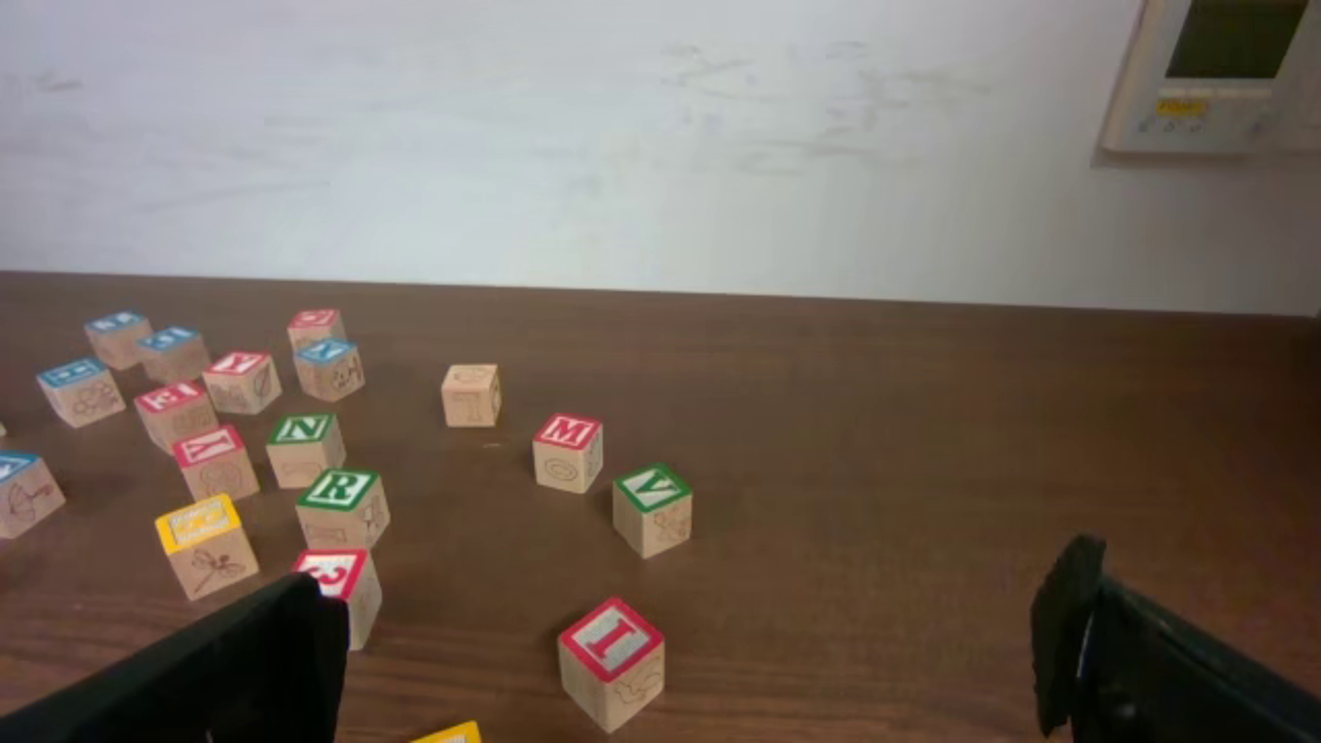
Give the depth of the red-faced cube located at (x=570, y=440) relative to the camera.
Roughly 37.0 centimetres.
Say which is more distant from the camera: the block located at (x=611, y=647) or the green-faced cube located at (x=653, y=494).
The green-faced cube.
From this photo, how wide is the red-faced cube located at (x=570, y=440)?
Roughly 3.9 centimetres.
Is the block located at (x=611, y=647) small enough across to fit a 2 centimetres opening?
Nope.
